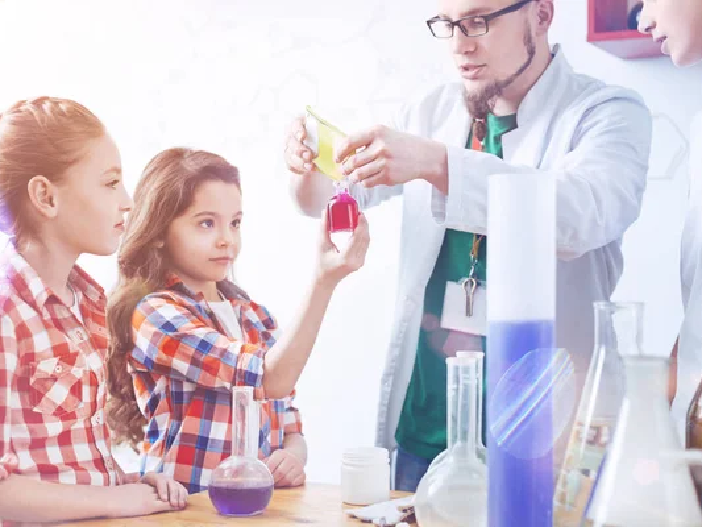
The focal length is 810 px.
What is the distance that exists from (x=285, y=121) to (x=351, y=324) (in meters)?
0.55

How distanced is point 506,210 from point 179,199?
107 centimetres

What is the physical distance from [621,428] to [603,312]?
0.10m

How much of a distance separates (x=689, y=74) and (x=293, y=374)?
1.04 m

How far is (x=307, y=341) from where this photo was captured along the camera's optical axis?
125 centimetres

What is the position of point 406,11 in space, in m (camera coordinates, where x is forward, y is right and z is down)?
(1.94, 0.13, -0.60)

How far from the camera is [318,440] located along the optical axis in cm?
202

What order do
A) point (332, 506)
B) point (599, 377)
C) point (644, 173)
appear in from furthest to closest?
point (644, 173) → point (332, 506) → point (599, 377)

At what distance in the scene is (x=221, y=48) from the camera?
7.14ft

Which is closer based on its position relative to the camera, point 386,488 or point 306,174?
point 386,488

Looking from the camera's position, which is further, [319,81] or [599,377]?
[319,81]

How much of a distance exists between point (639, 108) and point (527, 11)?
30 centimetres

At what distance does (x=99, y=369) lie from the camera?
1288mm

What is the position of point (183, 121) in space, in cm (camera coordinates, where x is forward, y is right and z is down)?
(222, -46, -39)

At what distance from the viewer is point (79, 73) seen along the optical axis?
2282 millimetres

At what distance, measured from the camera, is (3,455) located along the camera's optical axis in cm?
107

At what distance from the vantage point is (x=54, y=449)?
1162mm

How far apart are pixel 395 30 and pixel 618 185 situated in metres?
0.83

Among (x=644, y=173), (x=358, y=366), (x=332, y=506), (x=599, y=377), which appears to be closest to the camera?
(x=599, y=377)

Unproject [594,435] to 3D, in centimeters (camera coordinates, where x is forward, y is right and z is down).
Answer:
(67, 20, 14)

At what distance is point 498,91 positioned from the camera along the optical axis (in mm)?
1573

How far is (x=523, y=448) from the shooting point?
2.15 feet
